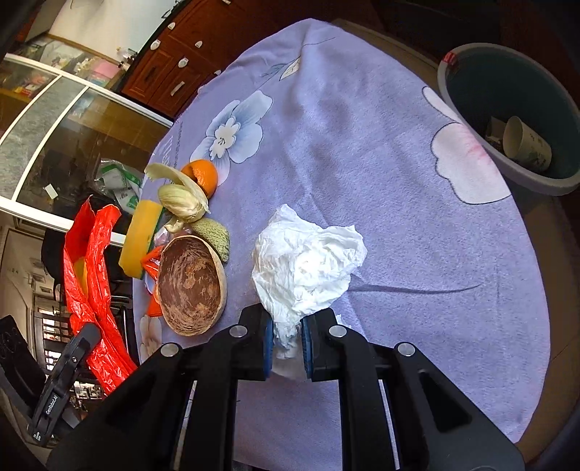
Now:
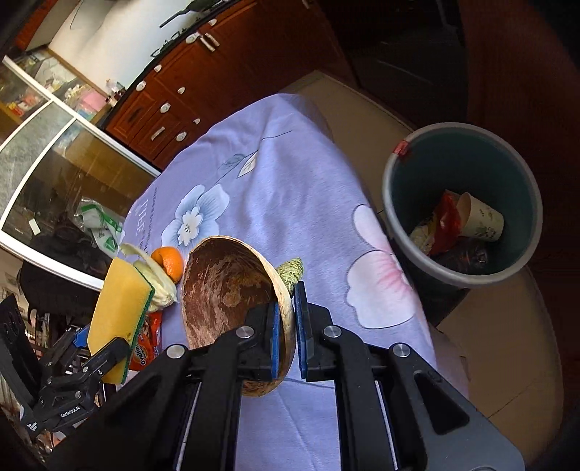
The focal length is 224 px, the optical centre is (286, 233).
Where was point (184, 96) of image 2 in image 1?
[202, 50]
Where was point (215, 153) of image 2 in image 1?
[249, 72]
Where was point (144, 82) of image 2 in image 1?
[158, 41]
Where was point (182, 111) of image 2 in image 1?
[201, 64]
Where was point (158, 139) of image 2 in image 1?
[179, 94]
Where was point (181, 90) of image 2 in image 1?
[199, 43]
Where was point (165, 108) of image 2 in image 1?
[183, 63]
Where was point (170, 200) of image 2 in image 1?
[199, 124]
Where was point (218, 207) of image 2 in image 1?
[259, 110]
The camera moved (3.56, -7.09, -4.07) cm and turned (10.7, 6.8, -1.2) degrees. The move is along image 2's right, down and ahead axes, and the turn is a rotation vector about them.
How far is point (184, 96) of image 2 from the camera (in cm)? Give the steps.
In image 1: (202, 50)
Lens distortion: too large to triangulate
Depth by eye ≈ 103.9 cm
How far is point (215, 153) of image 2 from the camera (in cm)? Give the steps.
In image 1: (249, 72)
Lens distortion: too large to triangulate
Depth by eye ≈ 39.3 cm
